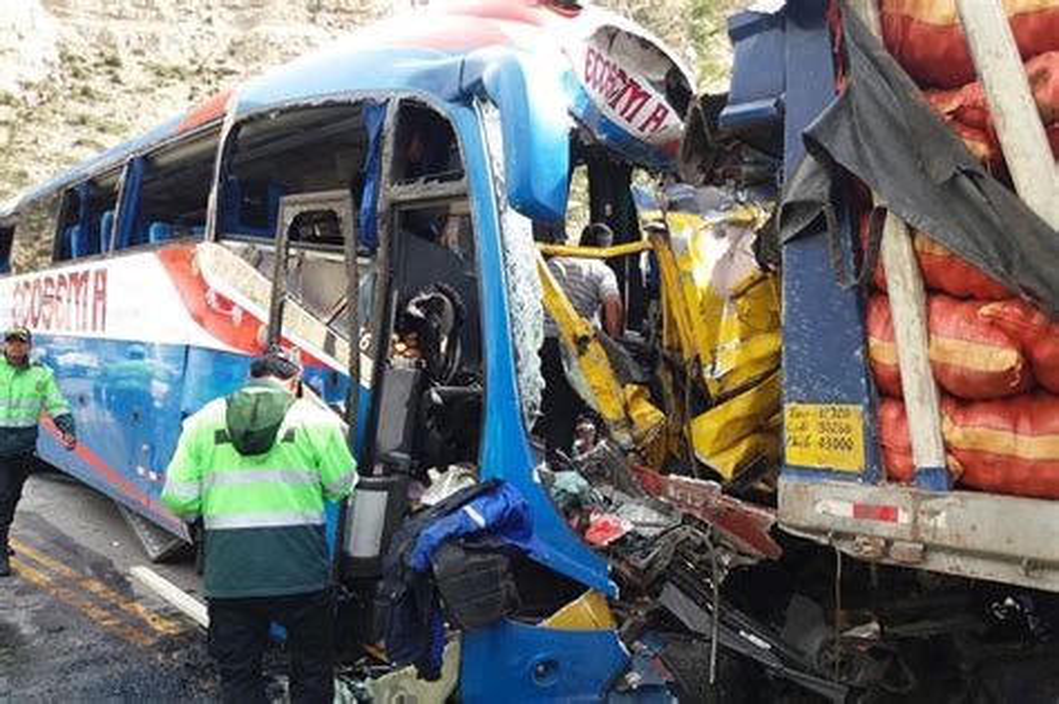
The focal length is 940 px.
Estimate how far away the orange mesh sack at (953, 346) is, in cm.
226.2
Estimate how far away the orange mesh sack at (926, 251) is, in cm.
231.2
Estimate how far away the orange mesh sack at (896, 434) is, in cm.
246.7
